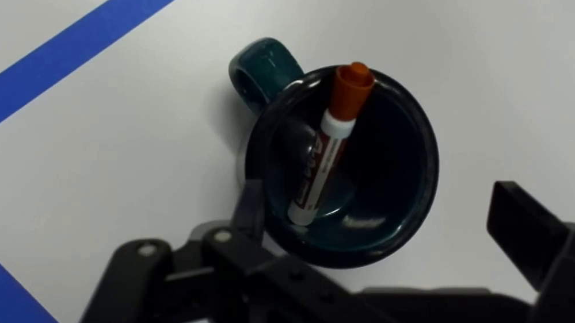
Less than 9cm between the lens and the marker seen at (330, 144)? no
Compared with the point at (554, 100), is the point at (116, 77) closer to the camera? yes
the depth at the point at (370, 25)? 31.2cm
The point at (6, 160) or the point at (355, 17), farther from camera? the point at (355, 17)
How far off is the point at (98, 161) from the marker seen at (330, 144)? 15.2cm
From where this photo was taken, how far away is the point at (98, 161)? 27.5cm
Not the pixel distance, the real one: how far is the point at (6, 160) from the point at (116, 77)? 8.3cm
Depth of the point at (64, 11) from the viewer? 26.9cm
